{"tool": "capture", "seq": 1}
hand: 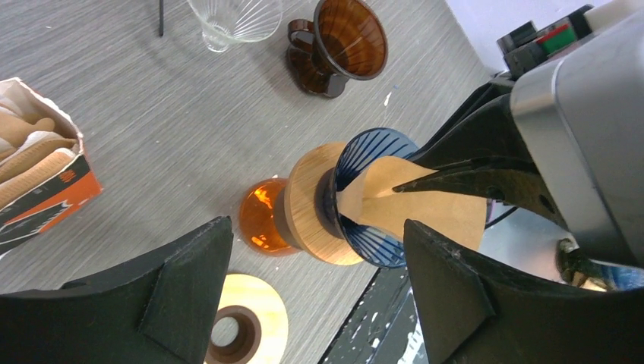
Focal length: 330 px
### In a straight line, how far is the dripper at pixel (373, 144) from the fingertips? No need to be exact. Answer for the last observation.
Distance is 10 cm.

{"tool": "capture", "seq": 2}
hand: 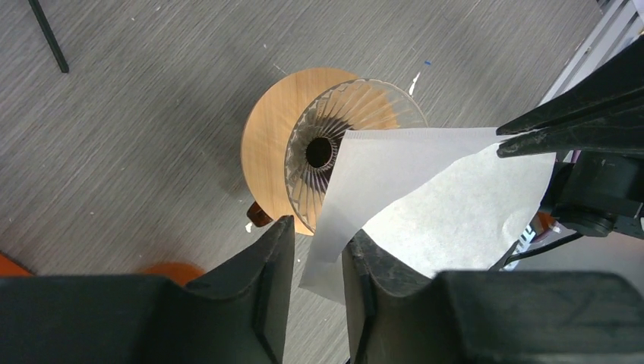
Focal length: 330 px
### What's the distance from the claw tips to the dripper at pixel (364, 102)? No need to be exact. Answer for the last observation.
I estimate 12 cm.

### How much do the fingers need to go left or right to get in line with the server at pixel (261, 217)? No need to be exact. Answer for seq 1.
Probably 6 cm to the left.

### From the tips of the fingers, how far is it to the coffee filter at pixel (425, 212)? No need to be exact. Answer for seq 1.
Roughly 8 cm.

